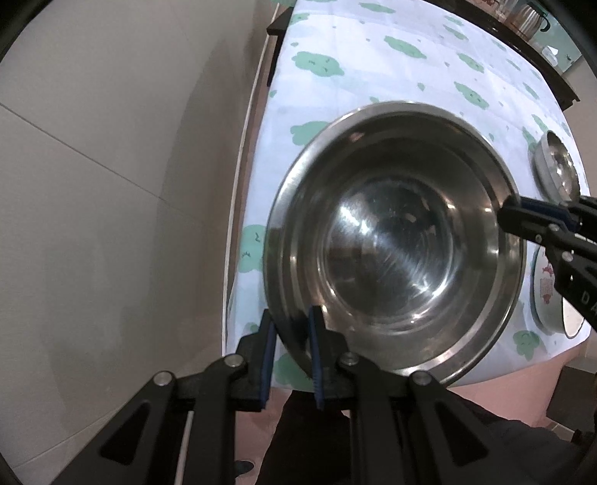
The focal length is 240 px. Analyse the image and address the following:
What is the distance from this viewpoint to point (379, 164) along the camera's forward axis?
0.14 metres

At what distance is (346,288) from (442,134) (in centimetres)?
12.0

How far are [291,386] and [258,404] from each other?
0.14 meters

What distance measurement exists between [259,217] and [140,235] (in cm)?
29.6

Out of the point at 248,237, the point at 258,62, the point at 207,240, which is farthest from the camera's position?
the point at 258,62

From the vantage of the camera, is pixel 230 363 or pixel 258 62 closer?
pixel 230 363

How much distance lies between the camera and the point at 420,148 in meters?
0.13

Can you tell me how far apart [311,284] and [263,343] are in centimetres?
5.8

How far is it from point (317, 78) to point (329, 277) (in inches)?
9.07

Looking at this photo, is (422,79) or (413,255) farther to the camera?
(422,79)

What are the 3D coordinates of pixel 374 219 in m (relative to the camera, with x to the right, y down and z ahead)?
(0.053, -0.016, 0.158)

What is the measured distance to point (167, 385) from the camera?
5.9cm

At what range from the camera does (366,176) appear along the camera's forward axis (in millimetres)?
144

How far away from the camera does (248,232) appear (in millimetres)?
209

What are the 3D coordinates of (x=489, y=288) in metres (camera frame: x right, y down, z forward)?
(0.147, 0.033, 0.134)

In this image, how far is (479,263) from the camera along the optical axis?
14.3 centimetres

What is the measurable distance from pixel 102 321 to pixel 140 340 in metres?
0.12

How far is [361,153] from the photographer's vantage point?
0.417 ft

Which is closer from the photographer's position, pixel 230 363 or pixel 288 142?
pixel 230 363

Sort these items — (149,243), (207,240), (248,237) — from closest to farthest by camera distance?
1. (248,237)
2. (149,243)
3. (207,240)

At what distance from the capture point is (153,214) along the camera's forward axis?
0.40 metres

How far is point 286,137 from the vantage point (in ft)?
0.72

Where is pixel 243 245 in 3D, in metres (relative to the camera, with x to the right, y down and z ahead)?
(-0.049, 0.003, 0.208)
